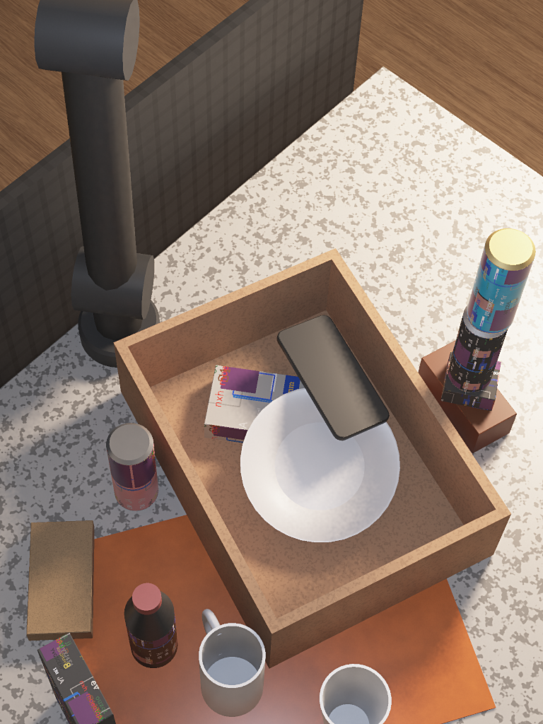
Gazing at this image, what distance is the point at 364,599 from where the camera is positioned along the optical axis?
149.6 cm

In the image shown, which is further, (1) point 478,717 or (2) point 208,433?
(2) point 208,433

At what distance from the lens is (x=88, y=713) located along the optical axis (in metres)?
1.331

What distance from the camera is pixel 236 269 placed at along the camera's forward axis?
5.931ft

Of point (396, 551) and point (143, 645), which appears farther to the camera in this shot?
point (396, 551)

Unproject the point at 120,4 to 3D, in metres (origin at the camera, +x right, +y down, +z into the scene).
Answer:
(-0.143, -0.337, 1.285)

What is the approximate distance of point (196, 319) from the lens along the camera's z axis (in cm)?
163.0

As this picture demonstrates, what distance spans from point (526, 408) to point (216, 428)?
393 mm

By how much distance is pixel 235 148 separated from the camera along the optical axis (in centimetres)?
192.4

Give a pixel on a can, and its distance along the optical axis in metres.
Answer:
(133, 466), 1.520 metres

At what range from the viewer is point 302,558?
1.599 m

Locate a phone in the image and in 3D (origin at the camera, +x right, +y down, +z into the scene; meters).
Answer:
(332, 377), at (0.073, 0.019, 1.628)

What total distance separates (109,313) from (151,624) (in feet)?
1.319

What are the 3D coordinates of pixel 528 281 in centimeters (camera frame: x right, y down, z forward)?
(34.2, -10.7, 180.9)

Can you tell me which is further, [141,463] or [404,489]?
[404,489]

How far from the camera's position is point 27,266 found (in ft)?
5.548

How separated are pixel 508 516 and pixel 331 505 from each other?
8.49 inches

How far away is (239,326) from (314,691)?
17.92 inches

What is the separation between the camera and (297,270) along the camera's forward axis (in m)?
1.662
